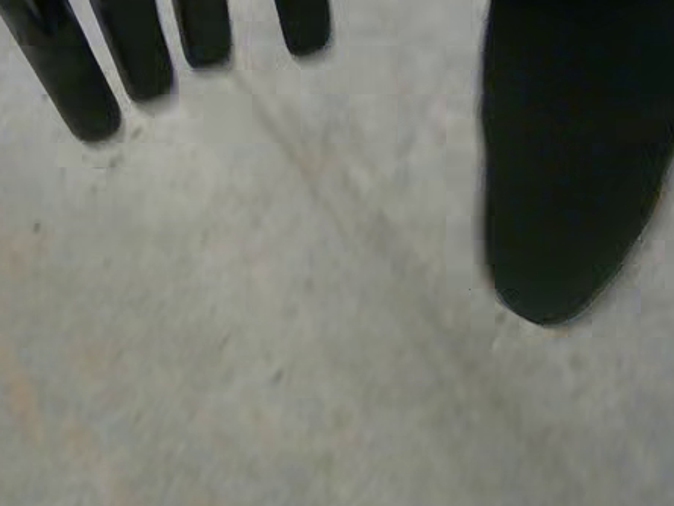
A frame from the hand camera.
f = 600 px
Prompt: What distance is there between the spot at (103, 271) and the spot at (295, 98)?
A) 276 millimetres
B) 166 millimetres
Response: A

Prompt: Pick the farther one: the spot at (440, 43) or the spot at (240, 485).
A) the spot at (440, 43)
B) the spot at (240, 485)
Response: A

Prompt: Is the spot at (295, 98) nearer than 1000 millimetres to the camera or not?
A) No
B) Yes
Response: B

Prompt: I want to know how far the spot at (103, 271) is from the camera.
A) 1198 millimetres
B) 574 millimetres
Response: B

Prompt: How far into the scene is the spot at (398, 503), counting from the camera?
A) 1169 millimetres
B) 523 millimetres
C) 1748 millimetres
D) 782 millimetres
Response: B

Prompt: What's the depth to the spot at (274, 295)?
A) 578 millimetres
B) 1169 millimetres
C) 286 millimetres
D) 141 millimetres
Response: A

